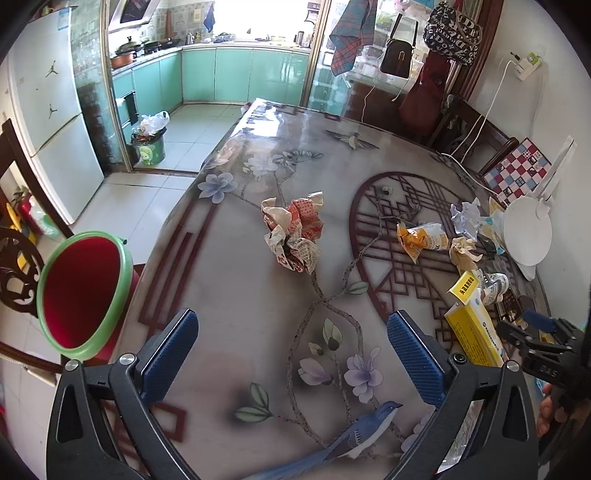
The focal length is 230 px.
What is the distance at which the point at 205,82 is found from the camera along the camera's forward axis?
6.353 ft

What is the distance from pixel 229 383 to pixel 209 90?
9.086ft

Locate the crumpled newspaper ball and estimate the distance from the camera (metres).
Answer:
[293, 232], 0.224 metres

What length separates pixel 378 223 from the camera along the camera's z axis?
1.042ft

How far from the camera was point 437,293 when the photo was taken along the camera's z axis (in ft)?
0.85

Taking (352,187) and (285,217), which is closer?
(285,217)

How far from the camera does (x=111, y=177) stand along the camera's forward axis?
4.225ft

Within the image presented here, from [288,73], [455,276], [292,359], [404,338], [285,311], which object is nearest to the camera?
[404,338]

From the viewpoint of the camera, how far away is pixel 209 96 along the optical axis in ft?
6.87

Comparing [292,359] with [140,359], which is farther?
[292,359]

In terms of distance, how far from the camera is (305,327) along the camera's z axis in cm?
21.4

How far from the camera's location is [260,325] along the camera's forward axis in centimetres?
20.8

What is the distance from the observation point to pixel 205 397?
0.16 meters

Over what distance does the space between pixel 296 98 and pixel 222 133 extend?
38.05 inches

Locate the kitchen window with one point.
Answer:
[258,18]

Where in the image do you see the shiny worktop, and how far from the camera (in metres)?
(258, 314), 0.214 metres

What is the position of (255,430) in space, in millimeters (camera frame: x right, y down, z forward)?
(-32, 164, 147)

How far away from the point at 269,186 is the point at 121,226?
122.6cm

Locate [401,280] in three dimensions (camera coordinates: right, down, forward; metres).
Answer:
(0.142, 0.048, 0.265)

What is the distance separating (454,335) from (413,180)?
321mm
